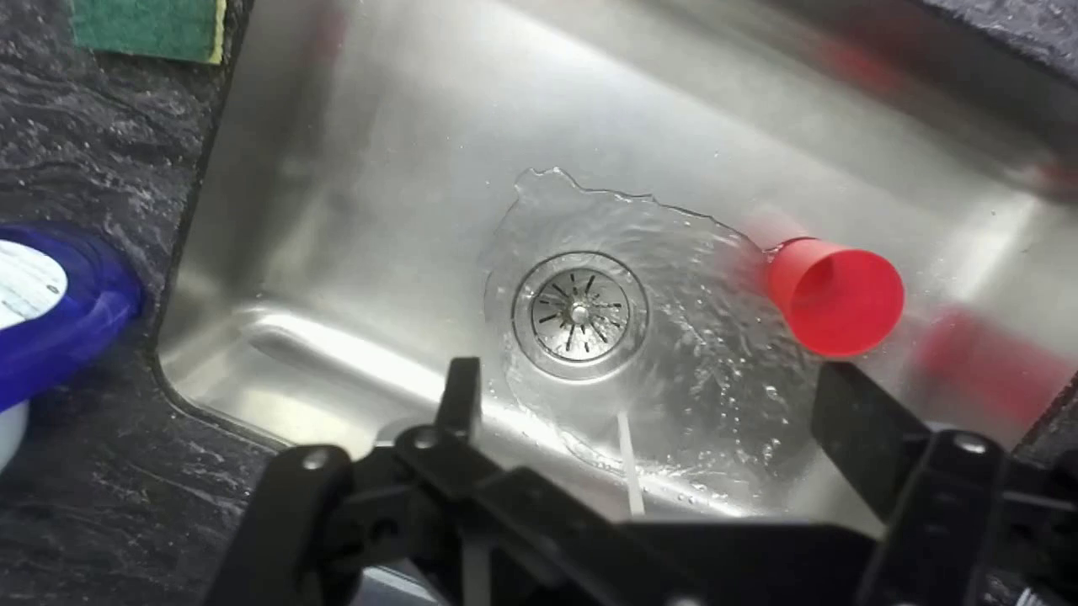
### If something struck the blue bottle at pixel (69,283) on its right as seen in the photo, would the blue bottle at pixel (69,283) move toward the edge or the middle of the frame?
A: the edge
B: the middle
A

### In a depth map from this camera where larger values mean farther, would the drain strainer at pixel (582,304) have a smaller value than the blue bottle at pixel (69,283)?
A: no
B: yes
A

### When adding a border on one side to centre the blue bottle at pixel (69,283), which side gets the border, left or right?
A: left
B: right
A

### To set a cup down right next to the red cup, which side of the image should it go on, right or left?
A: right
B: left
A

### To get the green sponge out of the picture by the longest sideways route, do I slide it right or left?
A: right
B: left
A

### Suppose the picture is mirrored top-to-bottom. Is the drain strainer then to the right or left of the green sponge?
A: right
B: left
A

